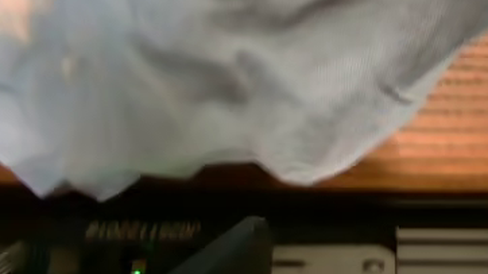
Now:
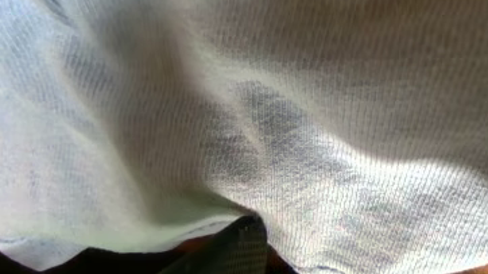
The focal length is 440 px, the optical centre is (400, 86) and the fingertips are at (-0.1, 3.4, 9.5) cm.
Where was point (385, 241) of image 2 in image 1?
[322, 139]
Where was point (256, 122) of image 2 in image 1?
[246, 72]
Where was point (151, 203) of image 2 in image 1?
[183, 138]
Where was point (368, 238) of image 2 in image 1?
[314, 140]
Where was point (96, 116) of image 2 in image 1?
[155, 83]
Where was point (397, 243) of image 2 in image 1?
[329, 139]
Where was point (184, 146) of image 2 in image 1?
[203, 93]
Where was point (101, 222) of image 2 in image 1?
[152, 155]
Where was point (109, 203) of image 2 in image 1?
[158, 141]
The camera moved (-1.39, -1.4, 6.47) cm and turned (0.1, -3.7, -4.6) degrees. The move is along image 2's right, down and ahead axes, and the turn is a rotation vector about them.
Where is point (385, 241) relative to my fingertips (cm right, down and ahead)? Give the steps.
In image 1: (322, 139)
Lens distortion: small
With the camera's turn undone = (322, 139) rotated by (-0.1, 3.7, 4.6) degrees = (347, 134)
Parallax in y = 134 - 241 = -107 px
Pixels from centre = 134 - 86 = 48 px
Depth = (focal length * move down - pixels from centre * move ahead) / parallax = (440 * (-1.4) - 48 * 6.47) / (-107) = (-616 - 310.56) / (-107) = -926.56 / (-107) = 8.7 cm
Right of the camera = (x - centre x) * depth / focal length = (385 - 400) * 8.7 / 440 = -0.3 cm
Down from the camera = (y - centre y) * depth / focal length = (241 - 86) * 8.7 / 440 = 3.1 cm
Offset = (right, down, depth) - fingertips = (-0.3, 3.1, 8.7) - (-0.1, 3.4, 9.5) = (-0.2, -0.3, -0.8) cm
Between the fingers? yes
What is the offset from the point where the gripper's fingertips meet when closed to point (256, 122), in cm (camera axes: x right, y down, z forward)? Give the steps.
In image 1: (246, 72)
Lens distortion: small
With the camera's turn undone = (246, 72) rotated by (-0.1, 3.7, 4.6) degrees = (279, 62)
Parallax in y = 62 - 122 = -60 px
Pixels from centre = 62 - 86 = -24 px
Depth = (focal length * move down - pixels from centre * move ahead) / parallax = (440 * (-1.4) - (-24) * 6.47) / (-60) = (-616 - (-155.28)) / (-60) = -460.72 / (-60) = 7.7 cm
Right of the camera = (x - centre x) * depth / focal length = (256 - 400) * 7.7 / 440 = -2.5 cm
Down from the camera = (y - centre y) * depth / focal length = (122 - 86) * 7.7 / 440 = 0.6 cm
Offset = (right, down, depth) - fingertips = (-2.5, 0.6, 7.7) - (-0.1, 3.4, 9.5) = (-2.4, -2.8, -1.8) cm
Between the fingers? no
